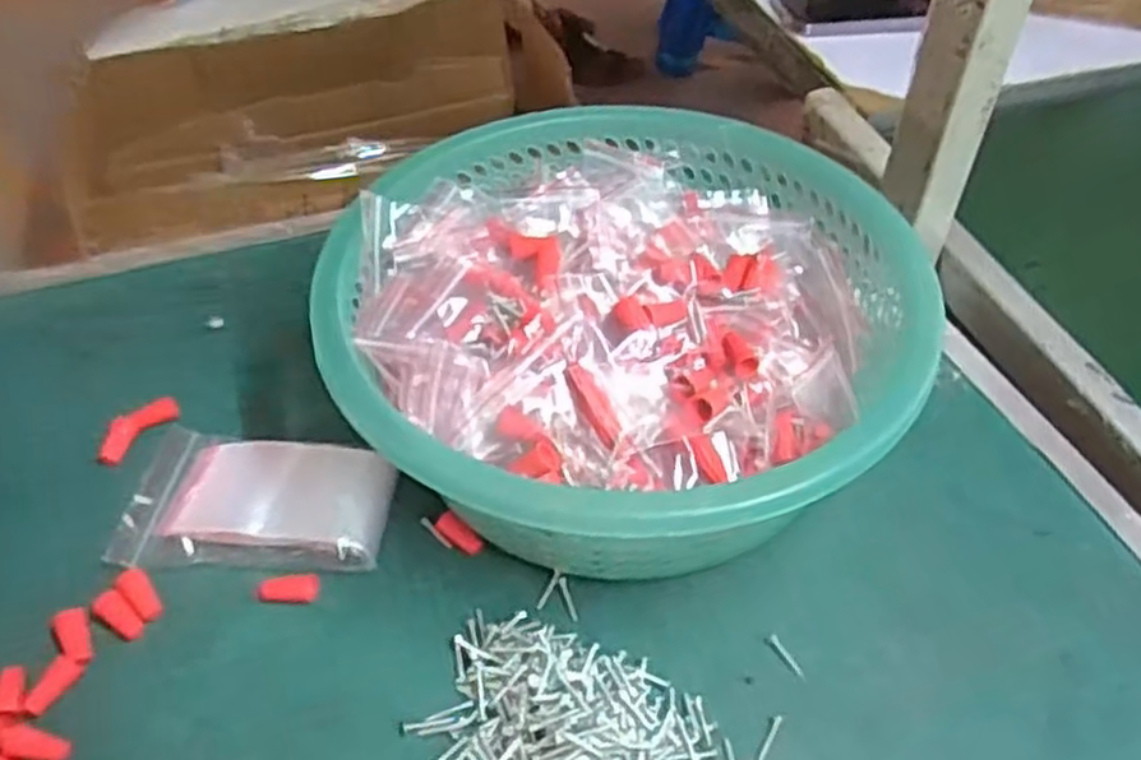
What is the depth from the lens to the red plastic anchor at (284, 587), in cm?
40.3
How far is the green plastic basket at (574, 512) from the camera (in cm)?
45.3
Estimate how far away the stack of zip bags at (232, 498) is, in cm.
43.2
